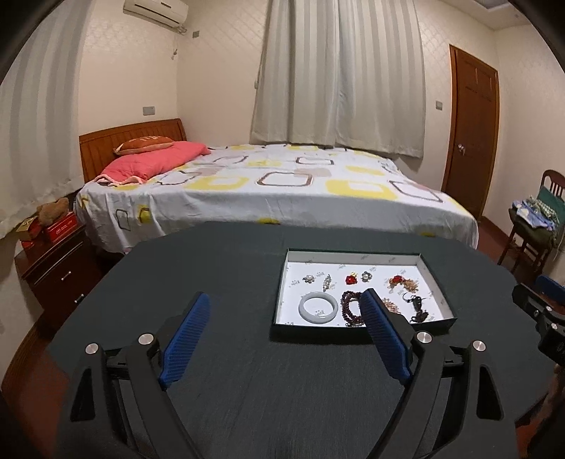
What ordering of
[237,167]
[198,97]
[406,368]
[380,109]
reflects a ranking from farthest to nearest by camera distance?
[198,97] → [380,109] → [237,167] → [406,368]

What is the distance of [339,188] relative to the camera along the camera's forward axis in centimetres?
76.2

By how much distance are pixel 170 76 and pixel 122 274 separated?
226.9cm

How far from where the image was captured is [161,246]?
0.556 metres

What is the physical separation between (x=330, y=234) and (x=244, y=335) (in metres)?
0.416

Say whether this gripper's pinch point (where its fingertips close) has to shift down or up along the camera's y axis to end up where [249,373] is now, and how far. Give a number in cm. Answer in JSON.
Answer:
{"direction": "down", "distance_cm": 16.0}

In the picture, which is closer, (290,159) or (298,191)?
(298,191)

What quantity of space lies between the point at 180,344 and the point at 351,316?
331mm

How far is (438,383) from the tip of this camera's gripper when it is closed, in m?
0.100

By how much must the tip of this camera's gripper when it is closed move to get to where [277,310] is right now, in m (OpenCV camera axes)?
(-0.012, 0.085, 0.205)

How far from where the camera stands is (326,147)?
1.869 meters

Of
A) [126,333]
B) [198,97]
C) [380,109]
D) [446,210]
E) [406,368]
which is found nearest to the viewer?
[406,368]

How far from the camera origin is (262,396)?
0.229 meters

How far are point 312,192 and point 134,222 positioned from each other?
2.591 ft

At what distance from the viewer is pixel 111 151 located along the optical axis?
1.097 meters

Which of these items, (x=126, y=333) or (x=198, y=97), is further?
(x=198, y=97)

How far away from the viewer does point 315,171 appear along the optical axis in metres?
1.000

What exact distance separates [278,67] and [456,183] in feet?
7.272

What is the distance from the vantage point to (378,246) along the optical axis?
57.8 cm

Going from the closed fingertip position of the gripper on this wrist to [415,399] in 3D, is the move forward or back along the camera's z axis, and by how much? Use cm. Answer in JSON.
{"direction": "back", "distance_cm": 8.9}

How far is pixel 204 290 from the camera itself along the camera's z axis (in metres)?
0.414

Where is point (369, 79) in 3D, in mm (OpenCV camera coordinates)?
(762, -1417, 1464)

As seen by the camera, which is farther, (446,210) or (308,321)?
(446,210)

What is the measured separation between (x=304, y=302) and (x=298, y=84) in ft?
6.205

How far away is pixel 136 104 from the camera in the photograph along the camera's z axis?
1285mm

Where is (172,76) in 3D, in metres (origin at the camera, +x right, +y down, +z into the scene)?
(-1.201, -1.701, 1.602)

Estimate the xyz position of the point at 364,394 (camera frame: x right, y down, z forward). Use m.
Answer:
(0.108, 0.216, 0.223)
